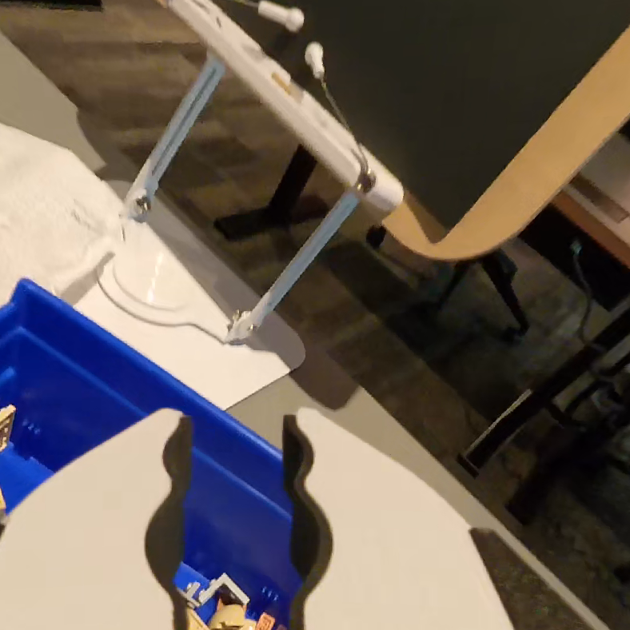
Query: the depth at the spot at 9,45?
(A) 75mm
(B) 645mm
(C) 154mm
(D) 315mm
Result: B
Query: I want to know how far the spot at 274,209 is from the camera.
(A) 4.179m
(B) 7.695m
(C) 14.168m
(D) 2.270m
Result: D
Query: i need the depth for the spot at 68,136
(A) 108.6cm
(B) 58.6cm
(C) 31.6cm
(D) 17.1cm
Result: B
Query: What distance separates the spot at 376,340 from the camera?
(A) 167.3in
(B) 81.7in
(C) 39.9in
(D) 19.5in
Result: B
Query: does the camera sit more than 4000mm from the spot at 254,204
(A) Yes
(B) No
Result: B
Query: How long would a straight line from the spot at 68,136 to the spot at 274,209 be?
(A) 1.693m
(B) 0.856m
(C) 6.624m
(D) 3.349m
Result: A
